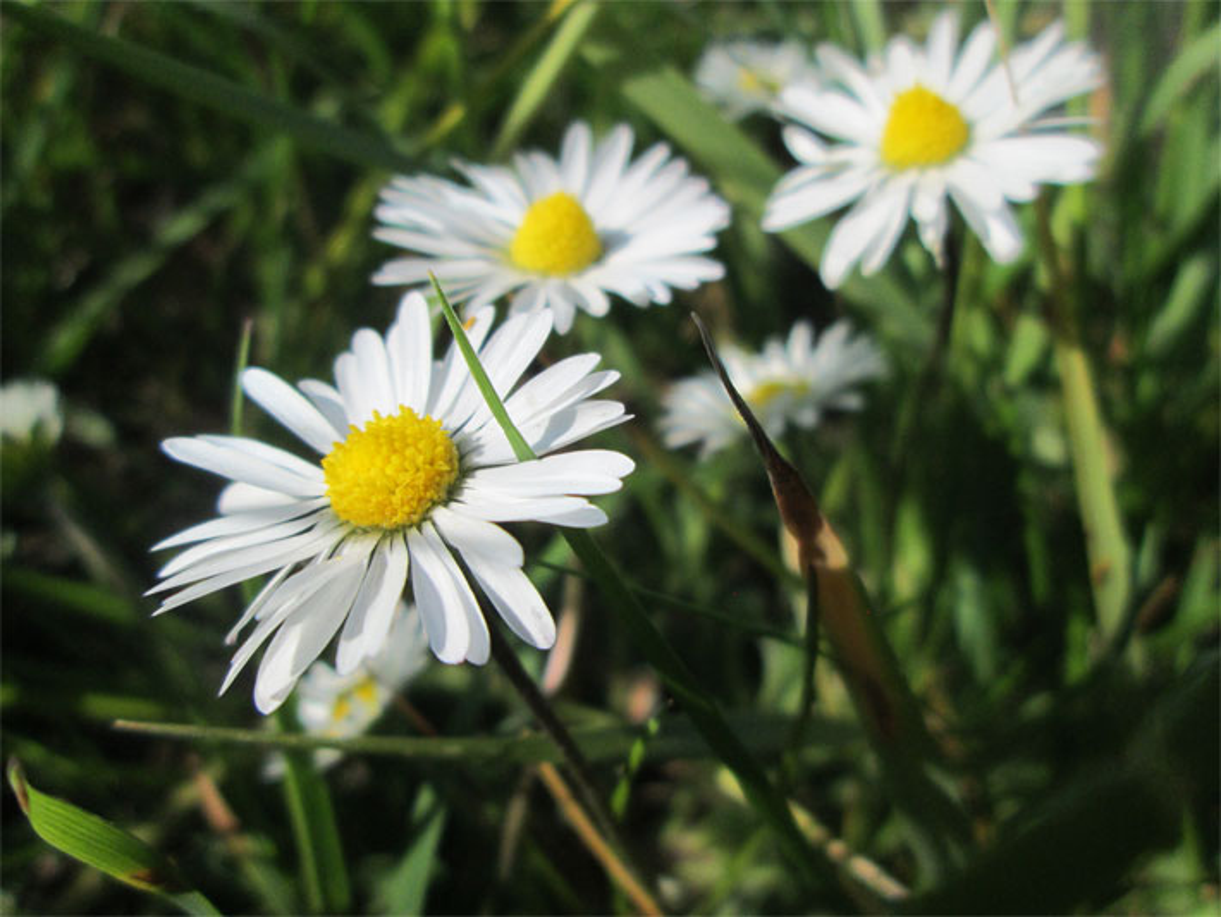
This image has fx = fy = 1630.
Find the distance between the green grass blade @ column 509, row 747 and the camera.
Looks like 8.4 centimeters.
